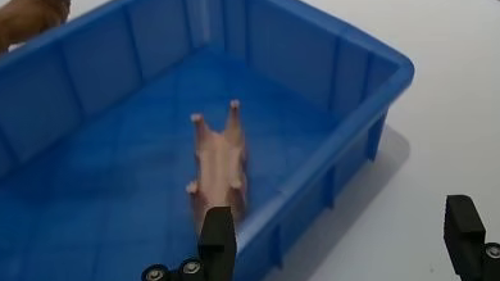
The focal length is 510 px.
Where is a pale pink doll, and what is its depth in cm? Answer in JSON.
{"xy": [221, 167], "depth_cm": 27.5}
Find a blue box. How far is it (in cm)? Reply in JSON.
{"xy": [98, 55], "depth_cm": 30.9}
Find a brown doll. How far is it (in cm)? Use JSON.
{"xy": [21, 12], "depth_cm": 33.5}
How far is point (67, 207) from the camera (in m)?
0.28
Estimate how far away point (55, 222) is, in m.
0.28
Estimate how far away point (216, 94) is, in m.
0.36
